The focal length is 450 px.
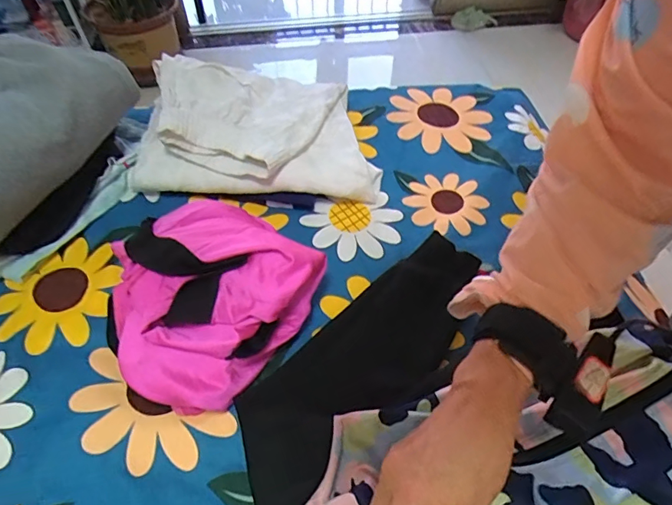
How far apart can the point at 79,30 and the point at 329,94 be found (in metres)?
1.55

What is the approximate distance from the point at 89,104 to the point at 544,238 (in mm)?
521

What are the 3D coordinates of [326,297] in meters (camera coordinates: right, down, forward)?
(-0.010, 0.051, 0.512)

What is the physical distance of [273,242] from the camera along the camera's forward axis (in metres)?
0.45

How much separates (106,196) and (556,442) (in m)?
0.60

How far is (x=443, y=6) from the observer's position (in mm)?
2002

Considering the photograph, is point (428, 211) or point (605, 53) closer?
point (605, 53)

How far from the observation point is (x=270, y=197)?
59.3 cm

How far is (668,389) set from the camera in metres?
0.41

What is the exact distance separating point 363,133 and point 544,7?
1.90 m

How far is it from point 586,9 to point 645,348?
2.00 m

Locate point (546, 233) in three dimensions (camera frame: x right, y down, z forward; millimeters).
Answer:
(145, -13, 312)

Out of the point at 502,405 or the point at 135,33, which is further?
the point at 135,33

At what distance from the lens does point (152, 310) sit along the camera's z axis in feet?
1.40

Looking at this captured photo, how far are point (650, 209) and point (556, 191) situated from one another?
0.06 m

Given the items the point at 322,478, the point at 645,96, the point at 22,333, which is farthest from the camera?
the point at 22,333

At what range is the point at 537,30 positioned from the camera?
6.680 feet

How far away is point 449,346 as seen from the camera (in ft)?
1.57

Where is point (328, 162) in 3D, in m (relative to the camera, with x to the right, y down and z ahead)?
(-0.010, -0.115, 0.577)

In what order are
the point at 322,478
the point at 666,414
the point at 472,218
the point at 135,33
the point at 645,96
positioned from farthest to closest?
the point at 135,33 → the point at 472,218 → the point at 666,414 → the point at 322,478 → the point at 645,96

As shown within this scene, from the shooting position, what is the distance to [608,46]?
295mm

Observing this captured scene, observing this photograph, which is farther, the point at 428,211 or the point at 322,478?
the point at 428,211

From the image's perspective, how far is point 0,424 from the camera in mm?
435
